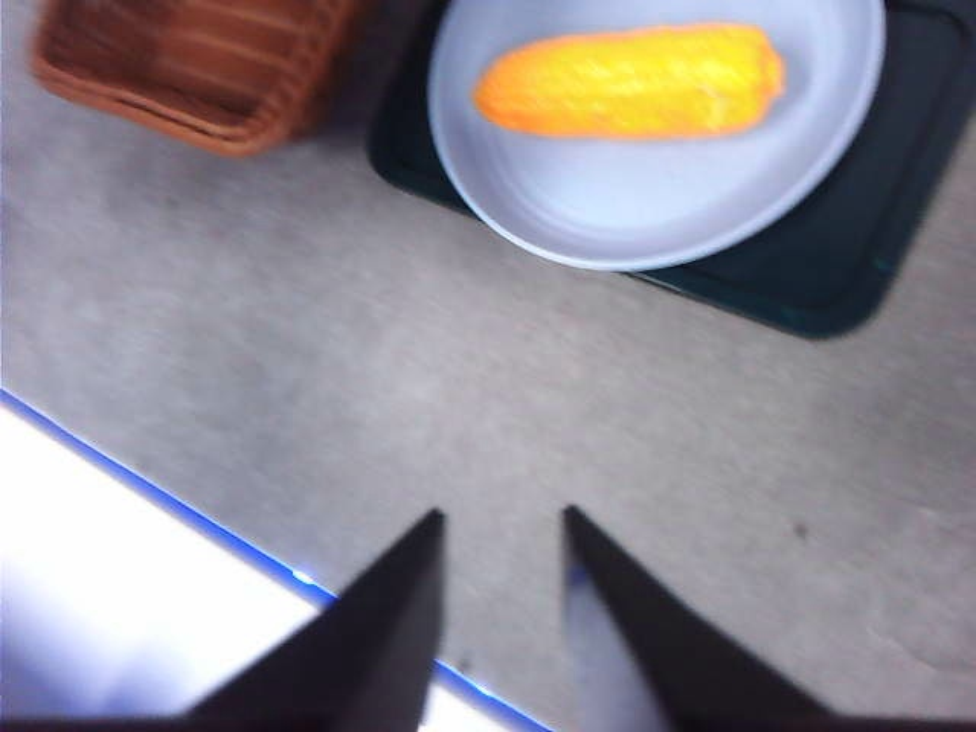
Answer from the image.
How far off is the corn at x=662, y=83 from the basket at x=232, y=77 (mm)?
About 258 mm, straight-line.

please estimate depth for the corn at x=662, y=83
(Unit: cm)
Its depth is about 28.4 cm.

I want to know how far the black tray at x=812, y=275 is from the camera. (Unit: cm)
29.9 cm.

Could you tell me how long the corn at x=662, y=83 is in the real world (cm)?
My estimate is 13.5 cm.

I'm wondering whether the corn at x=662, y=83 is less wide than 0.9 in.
no

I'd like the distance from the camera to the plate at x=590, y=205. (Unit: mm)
I'd estimate 332 mm.

